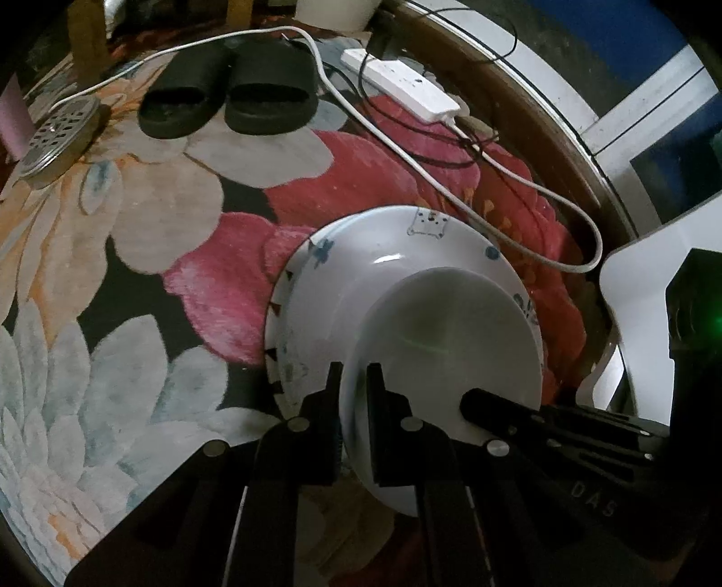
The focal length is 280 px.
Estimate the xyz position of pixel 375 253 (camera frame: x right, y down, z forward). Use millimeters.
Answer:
(10, -32, 188)

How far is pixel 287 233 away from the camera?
208 millimetres

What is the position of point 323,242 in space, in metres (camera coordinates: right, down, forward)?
(-0.020, -0.032, 0.152)

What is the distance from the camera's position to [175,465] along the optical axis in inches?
5.30

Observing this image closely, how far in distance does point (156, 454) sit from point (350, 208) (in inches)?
9.86

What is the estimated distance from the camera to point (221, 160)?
20.8 centimetres

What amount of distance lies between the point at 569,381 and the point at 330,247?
1.067ft

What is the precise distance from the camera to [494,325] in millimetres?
132

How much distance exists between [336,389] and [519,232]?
1.054ft

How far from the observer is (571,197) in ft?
1.12

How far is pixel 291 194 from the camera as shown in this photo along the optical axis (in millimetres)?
219

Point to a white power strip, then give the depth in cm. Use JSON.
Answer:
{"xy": [401, 84], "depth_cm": 28.8}

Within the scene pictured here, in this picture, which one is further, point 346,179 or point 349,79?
point 349,79

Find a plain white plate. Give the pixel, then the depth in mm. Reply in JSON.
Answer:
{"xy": [446, 343], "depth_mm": 145}

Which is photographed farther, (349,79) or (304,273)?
(349,79)

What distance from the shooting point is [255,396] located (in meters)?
0.17

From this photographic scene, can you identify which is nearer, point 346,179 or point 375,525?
point 375,525

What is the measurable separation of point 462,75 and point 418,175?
333 millimetres

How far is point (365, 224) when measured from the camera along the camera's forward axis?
170mm

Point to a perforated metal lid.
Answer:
(59, 136)
